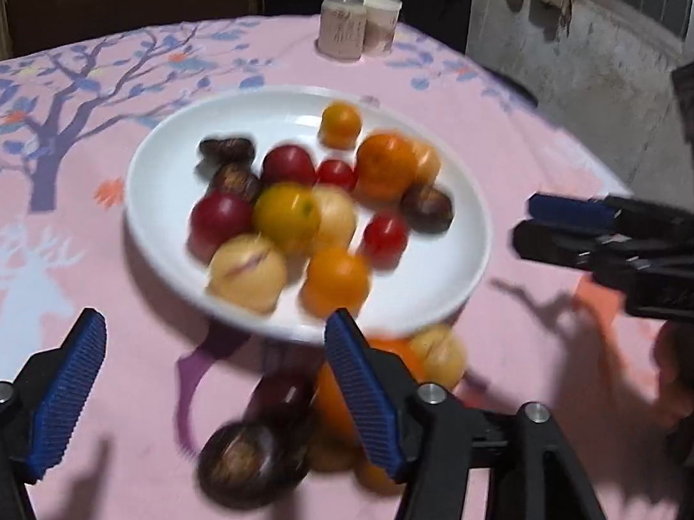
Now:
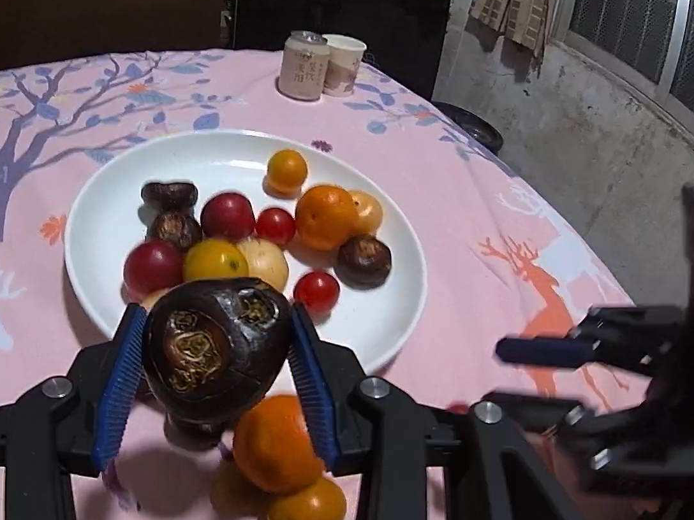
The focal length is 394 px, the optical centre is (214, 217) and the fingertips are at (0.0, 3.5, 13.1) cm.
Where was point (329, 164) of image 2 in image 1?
[381, 117]
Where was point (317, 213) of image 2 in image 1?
[378, 160]
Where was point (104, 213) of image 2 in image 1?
[162, 171]
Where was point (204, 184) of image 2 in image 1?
[261, 138]
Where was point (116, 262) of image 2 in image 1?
[179, 218]
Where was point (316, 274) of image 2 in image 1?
[382, 221]
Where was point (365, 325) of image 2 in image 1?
[433, 272]
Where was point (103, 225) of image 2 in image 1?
[162, 182]
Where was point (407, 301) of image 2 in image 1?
[472, 249]
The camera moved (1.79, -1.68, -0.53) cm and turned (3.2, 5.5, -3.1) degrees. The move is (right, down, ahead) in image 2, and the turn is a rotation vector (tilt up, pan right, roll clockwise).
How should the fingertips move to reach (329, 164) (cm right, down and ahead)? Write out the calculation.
Same point in image 1: (381, 117)
Lens distortion: too large to triangulate
Depth by eye ≈ 35.0 cm
Right of the camera ≈ 10.6 cm
Down from the camera ≈ -4.9 cm
From the fingertips = (right, down, depth) - fingertips = (10.6, -4.9, 35.0) - (0.0, 3.5, 13.1) = (10.6, -8.4, 21.9) cm
Would the fingertips close on that exact spot? no
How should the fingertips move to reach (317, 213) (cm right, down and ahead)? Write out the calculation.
Same point in image 1: (378, 160)
Lens distortion: too large to triangulate
Depth by eye ≈ 26.4 cm
Right of the camera ≈ 7.1 cm
Down from the camera ≈ -0.3 cm
From the fingertips = (right, down, depth) - fingertips = (7.1, -0.3, 26.4) - (0.0, 3.5, 13.1) = (7.1, -3.8, 13.3) cm
Would the fingertips close on that exact spot? no
